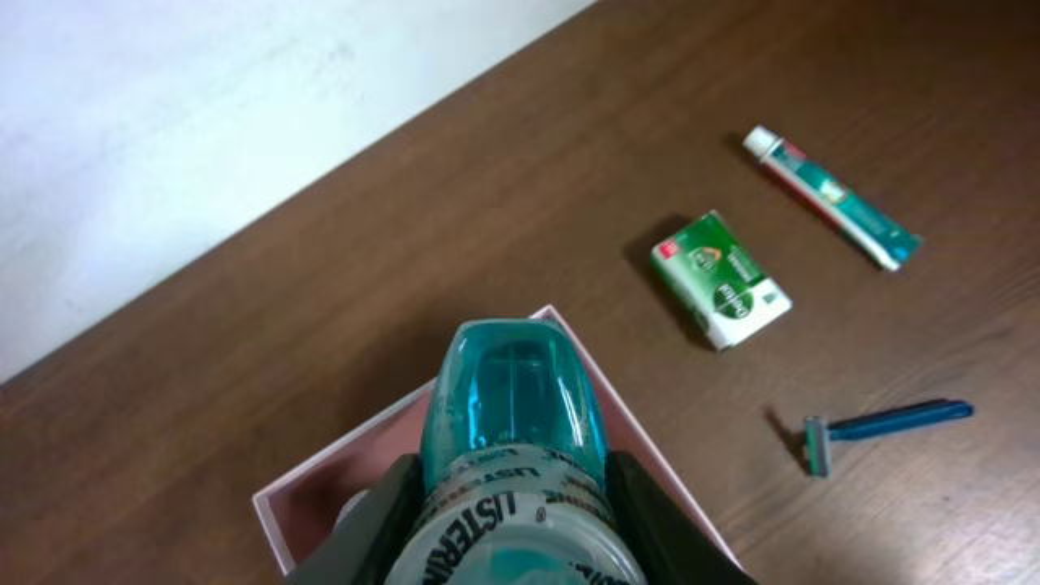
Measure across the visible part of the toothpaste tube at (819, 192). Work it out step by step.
Real size ≈ 14.4 cm
Edge pixels: (746, 140), (907, 256)
Apparent size = √((907 - 746)² + (256 - 140)²) = 198 px
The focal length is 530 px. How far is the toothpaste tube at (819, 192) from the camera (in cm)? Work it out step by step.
Depth = focal length · real size / apparent size = 530 · 14.4 / 198 = 38.5 cm
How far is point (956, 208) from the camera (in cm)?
40.1
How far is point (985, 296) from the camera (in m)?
0.378
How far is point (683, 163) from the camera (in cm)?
43.0
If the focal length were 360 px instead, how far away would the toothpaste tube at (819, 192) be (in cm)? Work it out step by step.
Depth = focal length · real size / apparent size = 360 · 14.4 / 198 = 26.2 cm
